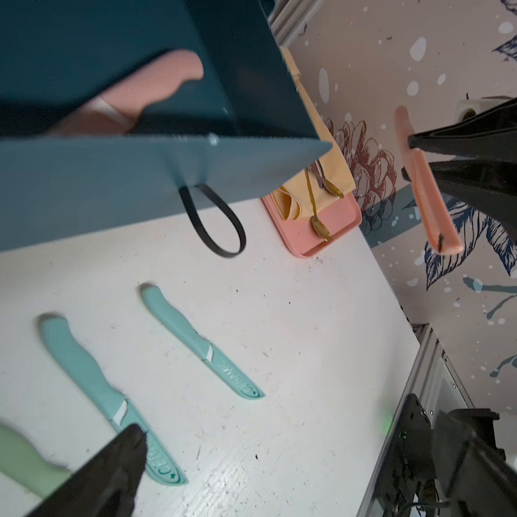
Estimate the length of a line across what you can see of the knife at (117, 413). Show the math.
Physical size ~ 16.9 cm
Edges: (41, 315), (174, 485)
Size in the image = sqrt((174 - 41)**2 + (485 - 315)**2) = 216 px
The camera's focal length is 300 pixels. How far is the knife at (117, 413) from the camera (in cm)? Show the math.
Distance = focal length * physical size / size in the image = 300 * 16.9 / 216 = 23.5 cm
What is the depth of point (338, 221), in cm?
59.1
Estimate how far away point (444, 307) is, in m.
0.71
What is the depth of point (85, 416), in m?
0.23
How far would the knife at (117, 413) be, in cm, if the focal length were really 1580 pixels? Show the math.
Distance = focal length * physical size / size in the image = 1580 * 16.9 / 216 = 123.6 cm
